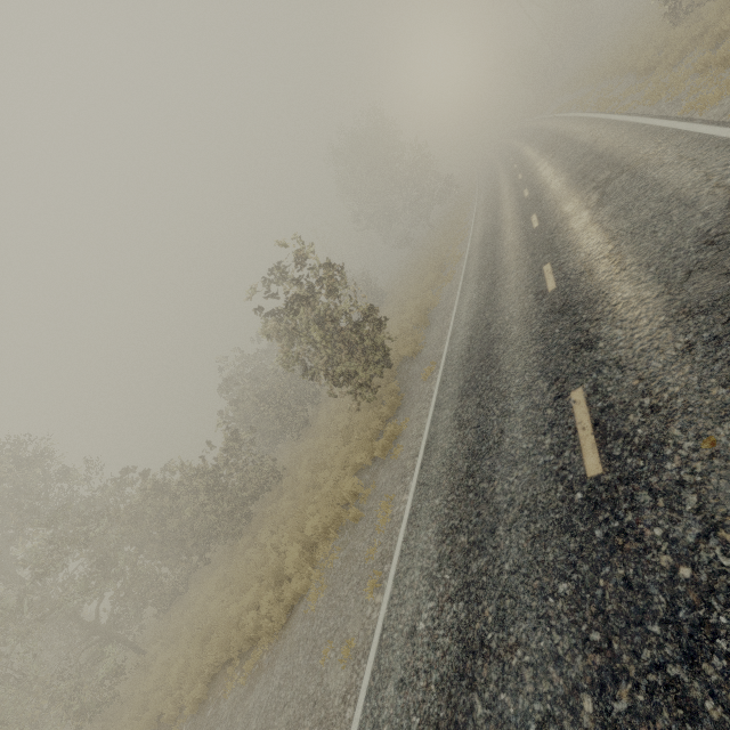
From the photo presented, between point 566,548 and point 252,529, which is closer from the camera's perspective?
point 566,548

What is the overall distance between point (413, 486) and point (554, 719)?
14.7ft

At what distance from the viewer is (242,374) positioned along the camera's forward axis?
85.8 feet

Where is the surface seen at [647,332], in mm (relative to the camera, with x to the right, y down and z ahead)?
(3737, -430, 4832)

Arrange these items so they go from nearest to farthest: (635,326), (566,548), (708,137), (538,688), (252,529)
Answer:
(538,688), (566,548), (635,326), (708,137), (252,529)

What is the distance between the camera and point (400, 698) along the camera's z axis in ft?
13.9

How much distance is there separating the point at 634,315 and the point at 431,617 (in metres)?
4.99

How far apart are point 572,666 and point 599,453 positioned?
2113 millimetres

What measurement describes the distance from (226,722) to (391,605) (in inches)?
228

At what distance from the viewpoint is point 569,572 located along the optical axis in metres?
3.55

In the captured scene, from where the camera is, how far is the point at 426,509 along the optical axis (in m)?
6.38

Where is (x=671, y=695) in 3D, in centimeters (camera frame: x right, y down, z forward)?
(206, 222, 246)

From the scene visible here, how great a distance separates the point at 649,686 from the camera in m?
2.57

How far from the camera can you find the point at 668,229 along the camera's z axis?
600 centimetres

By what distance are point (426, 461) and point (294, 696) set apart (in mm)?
4597

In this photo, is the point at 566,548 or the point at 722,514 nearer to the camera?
the point at 722,514

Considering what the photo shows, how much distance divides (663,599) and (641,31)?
1093 inches

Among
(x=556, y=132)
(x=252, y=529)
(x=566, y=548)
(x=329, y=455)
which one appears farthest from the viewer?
(x=556, y=132)

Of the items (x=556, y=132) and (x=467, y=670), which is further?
(x=556, y=132)

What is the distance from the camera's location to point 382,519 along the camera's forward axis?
24.9 ft

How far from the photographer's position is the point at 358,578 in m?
7.02

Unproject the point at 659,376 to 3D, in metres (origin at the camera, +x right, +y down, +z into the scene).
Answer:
(3.40, 0.14, 4.21)

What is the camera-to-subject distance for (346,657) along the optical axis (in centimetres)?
573
